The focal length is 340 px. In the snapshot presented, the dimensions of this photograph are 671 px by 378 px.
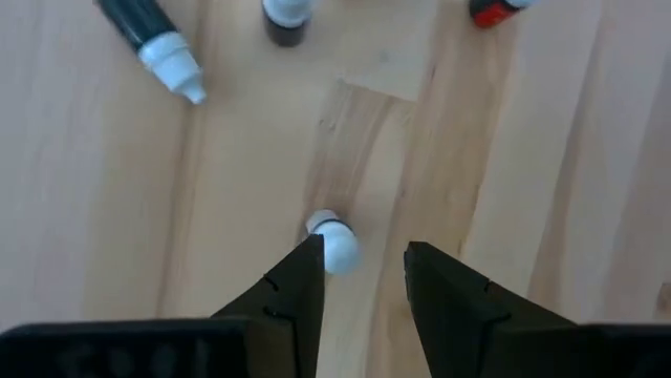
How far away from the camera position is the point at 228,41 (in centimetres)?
14.2

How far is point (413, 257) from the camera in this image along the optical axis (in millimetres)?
96

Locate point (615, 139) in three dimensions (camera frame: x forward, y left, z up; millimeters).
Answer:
(183, -151, 29)

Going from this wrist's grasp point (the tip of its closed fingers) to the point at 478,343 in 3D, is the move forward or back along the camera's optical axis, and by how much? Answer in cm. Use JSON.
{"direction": "back", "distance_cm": 4.5}

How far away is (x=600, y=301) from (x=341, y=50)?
0.665ft

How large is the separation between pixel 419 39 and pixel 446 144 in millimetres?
51

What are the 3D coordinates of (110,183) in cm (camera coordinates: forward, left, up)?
(14.2, 9.6, 0.4)

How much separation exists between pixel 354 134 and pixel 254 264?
0.249 feet

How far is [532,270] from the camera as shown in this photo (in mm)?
185

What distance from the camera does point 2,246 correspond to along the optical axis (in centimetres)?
13.8

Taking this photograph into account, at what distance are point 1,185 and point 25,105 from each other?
34 mm

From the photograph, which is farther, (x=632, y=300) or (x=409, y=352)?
(x=632, y=300)

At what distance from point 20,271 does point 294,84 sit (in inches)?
5.48

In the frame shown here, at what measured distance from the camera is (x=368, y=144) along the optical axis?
15.9 centimetres

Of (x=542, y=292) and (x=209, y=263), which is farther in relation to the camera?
(x=542, y=292)

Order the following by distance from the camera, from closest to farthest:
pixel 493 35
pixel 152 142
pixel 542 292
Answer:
pixel 152 142 → pixel 493 35 → pixel 542 292

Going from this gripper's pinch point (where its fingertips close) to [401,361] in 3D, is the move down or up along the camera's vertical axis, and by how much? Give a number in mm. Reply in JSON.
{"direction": "down", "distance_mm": 70}

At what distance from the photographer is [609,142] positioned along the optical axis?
18.2cm

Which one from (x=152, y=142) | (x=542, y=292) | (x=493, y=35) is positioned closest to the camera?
(x=152, y=142)

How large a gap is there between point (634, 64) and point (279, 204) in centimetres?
19.9

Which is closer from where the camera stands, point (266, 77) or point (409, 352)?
point (266, 77)

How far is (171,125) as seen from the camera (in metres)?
0.143

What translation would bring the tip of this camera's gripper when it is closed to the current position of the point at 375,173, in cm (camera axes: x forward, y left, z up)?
(5.2, -0.8, 2.8)

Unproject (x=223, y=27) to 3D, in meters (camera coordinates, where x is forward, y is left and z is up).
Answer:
(0.141, 0.048, 0.069)

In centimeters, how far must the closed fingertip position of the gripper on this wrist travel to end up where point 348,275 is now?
6.1

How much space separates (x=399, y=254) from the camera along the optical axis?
0.557ft

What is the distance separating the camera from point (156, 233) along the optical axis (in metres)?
0.148
